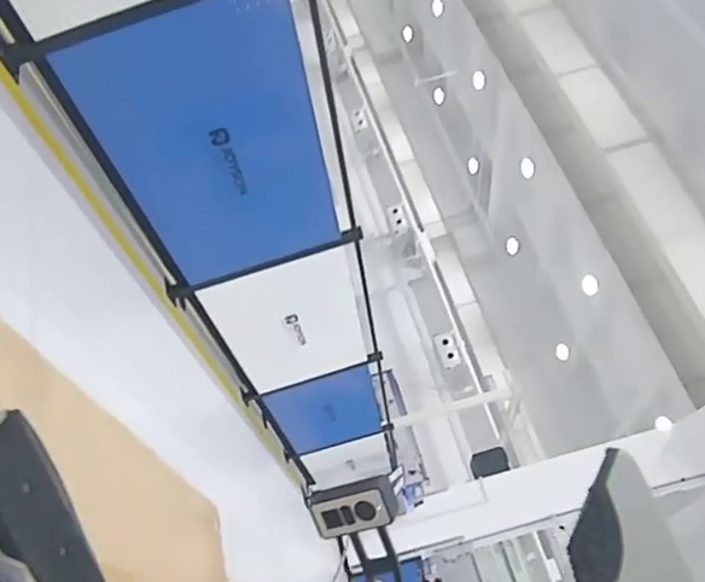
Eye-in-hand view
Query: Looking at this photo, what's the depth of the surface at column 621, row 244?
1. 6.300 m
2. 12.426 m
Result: 1
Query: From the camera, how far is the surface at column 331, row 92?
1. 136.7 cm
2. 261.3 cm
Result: 2
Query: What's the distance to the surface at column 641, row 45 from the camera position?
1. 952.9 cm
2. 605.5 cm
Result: 2
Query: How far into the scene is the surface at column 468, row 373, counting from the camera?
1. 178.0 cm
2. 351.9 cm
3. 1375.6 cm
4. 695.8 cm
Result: 4
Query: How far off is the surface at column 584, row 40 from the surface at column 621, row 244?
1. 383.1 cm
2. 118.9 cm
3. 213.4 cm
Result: 3
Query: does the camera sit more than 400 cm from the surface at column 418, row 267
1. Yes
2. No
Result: 1
